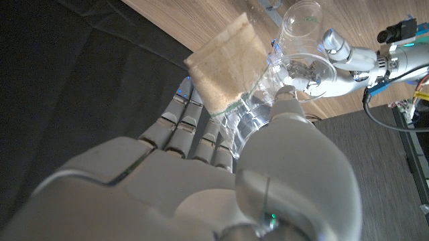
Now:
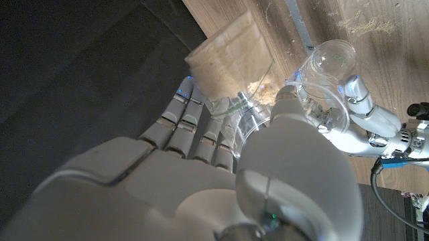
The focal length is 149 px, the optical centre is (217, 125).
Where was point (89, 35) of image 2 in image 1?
[58, 79]
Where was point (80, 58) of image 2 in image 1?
[60, 105]
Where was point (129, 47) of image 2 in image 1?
[101, 75]
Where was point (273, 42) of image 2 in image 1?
[234, 15]
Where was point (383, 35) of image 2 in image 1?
out of view
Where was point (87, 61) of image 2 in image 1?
[68, 106]
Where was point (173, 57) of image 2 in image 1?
[146, 67]
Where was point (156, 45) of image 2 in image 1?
[125, 63]
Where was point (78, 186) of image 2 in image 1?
on the gripper
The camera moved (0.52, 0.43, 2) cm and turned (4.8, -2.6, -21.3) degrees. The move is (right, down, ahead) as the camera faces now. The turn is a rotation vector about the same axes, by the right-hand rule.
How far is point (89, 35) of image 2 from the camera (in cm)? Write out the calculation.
Same point in image 1: (58, 79)
Lens distortion: small, but non-square pixels can throw off triangulation
Estimated depth ≈ 34.1 cm
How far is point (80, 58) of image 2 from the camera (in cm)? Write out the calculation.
Same point in image 1: (60, 105)
Lens distortion: small, but non-square pixels can throw off triangulation
Estimated depth ≈ 32.9 cm
